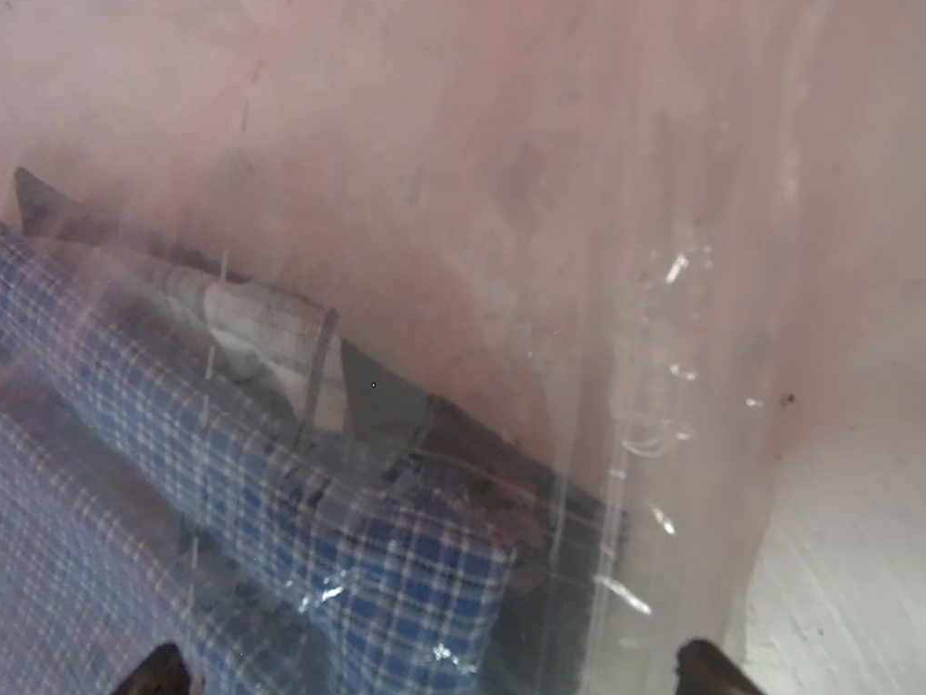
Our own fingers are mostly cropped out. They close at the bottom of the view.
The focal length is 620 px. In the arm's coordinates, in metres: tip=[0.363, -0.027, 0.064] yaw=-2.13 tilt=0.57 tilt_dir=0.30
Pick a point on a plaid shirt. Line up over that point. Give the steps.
Plaid shirt: pixel (126, 518)
Going straight down, the gripper lands at: (481, 626)
Gap right in the picture ≈ -0.088 m
Gap up in the picture ≈ 0.004 m
Picture right, in the arm's axes = (cos(yaw), sin(yaw)) = (cos(-2.13), sin(-2.13)) = (-0.531, -0.848)
Picture up, in the arm's axes = (-sin(yaw), cos(yaw)) = (0.848, -0.531)
Move = gap right × picture right + gap up × picture up = -0.088 × (-0.531, -0.848) + 0.004 × (0.848, -0.531) = (0.050, 0.072) m
New position = tip + move = (0.363, -0.027) + (0.050, 0.072) = (0.413, 0.045) m
Length of the move = √(0.050² + 0.072²) = 0.088 m
Lined up before moving (within 0.02 m)? 0.088 ≥ 0.02, so no
